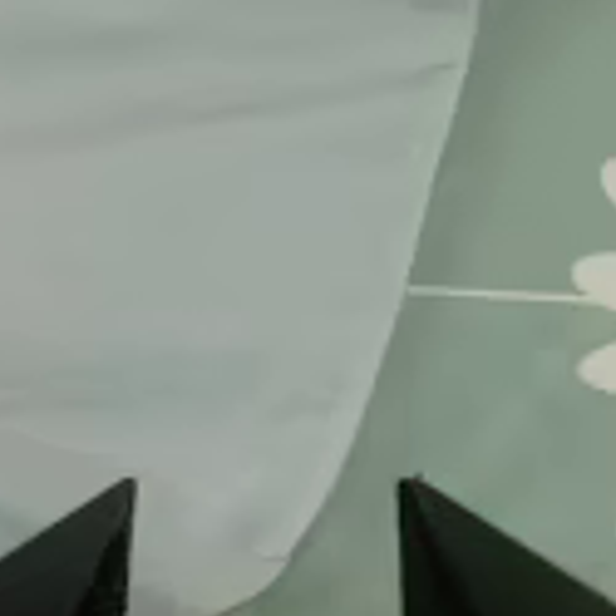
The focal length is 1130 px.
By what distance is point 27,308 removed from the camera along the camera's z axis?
0.276m

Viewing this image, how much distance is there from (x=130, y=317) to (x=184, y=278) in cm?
2.0

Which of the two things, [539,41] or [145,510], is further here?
[145,510]

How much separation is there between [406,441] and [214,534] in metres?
0.063

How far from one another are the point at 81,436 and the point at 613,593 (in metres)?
0.135

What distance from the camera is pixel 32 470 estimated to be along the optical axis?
30.1 cm

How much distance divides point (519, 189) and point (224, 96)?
0.208ft

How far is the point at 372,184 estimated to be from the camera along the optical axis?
23.2 cm

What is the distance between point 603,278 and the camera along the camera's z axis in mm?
223

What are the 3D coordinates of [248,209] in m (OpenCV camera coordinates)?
(-0.013, -0.021, 0.244)

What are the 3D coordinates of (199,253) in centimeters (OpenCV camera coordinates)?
(-2.4, -1.2, 25.3)

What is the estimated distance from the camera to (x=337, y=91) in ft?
0.739

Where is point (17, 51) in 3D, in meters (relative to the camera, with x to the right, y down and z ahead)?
(-0.064, -0.057, 0.246)

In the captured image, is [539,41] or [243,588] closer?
[539,41]

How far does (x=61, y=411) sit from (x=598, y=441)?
133 millimetres

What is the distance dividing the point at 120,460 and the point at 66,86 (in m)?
0.099

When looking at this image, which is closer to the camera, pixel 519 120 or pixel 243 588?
pixel 519 120

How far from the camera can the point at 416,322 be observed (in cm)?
24.3

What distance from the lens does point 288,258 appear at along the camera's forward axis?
24.6 cm

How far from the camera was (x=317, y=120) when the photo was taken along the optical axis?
0.753 feet

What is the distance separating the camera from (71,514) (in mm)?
174
